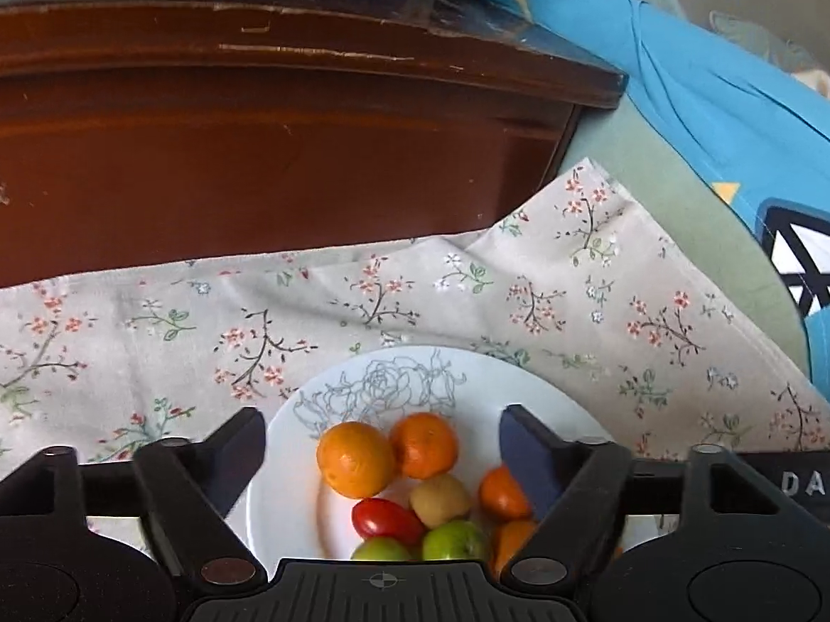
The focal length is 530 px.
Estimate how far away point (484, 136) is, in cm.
33.4
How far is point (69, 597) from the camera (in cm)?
4.9
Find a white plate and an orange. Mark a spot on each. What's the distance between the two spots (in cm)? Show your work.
White plate: at (455, 388), depth ≈ 28.4 cm
Orange: at (356, 459), depth ≈ 20.7 cm
Gap in the image plane ≈ 5.2 cm
Depth gap = 28.4 − 20.7 = 7.7 cm
Straight-line distance = √(gap in the image plane² + depth gap²) = √(5.2² + 7.7²) = 9.3 cm
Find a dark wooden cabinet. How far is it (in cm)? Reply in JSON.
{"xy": [214, 140], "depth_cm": 25.4}
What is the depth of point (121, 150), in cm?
23.2
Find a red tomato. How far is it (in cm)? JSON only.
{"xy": [388, 517], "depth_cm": 20.1}
